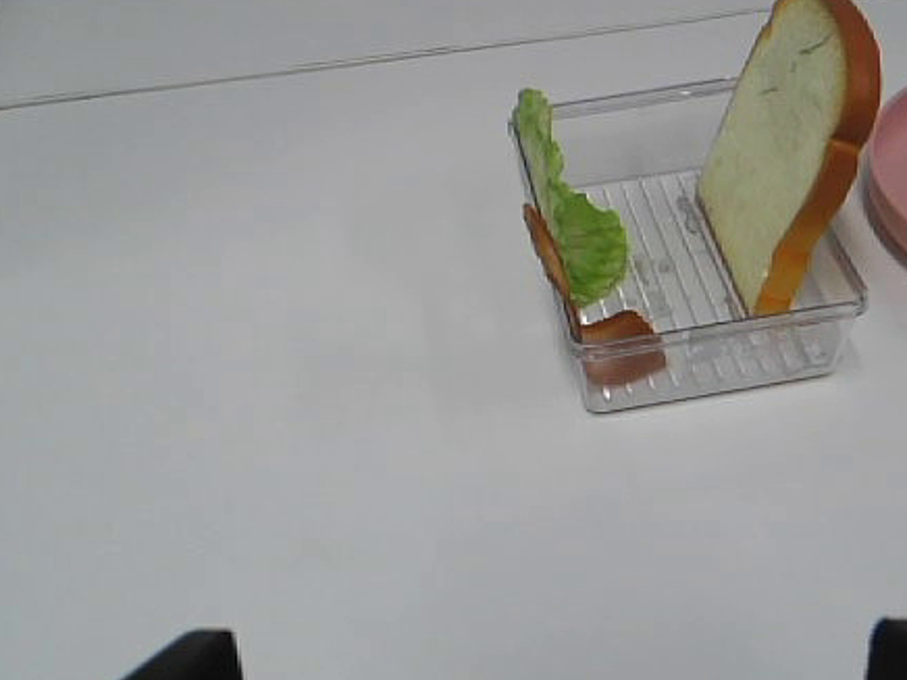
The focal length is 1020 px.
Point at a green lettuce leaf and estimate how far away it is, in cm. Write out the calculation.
Location: (587, 231)
Edge pixels: (535, 90), (609, 291)
Span in the image = sqrt((609 - 535)**2 + (291 - 90)**2) = 214 px
Real span ~ 10.6 cm
Distance = focal length * real span / span in the image = 1020 * 10.6 / 214 = 50.5 cm
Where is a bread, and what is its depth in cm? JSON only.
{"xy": [783, 161], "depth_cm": 47.5}
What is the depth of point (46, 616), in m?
0.417
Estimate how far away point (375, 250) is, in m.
0.560
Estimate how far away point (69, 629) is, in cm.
41.3
